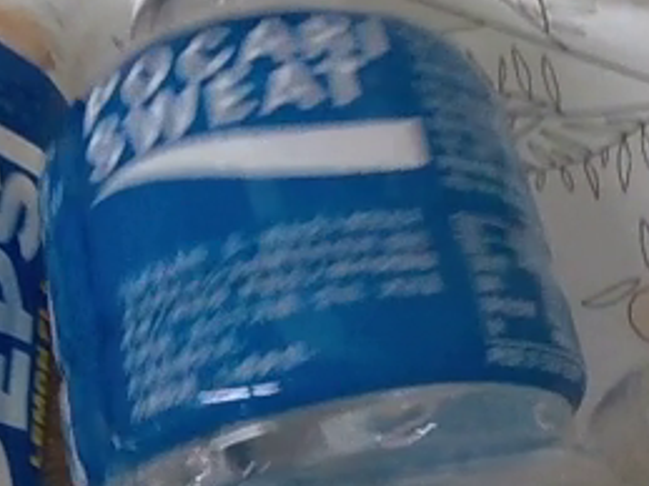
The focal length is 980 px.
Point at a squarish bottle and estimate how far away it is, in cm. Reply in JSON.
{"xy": [319, 349], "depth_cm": 9.4}
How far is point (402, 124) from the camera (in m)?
0.102
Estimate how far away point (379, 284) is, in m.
0.096
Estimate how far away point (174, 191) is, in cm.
10.3
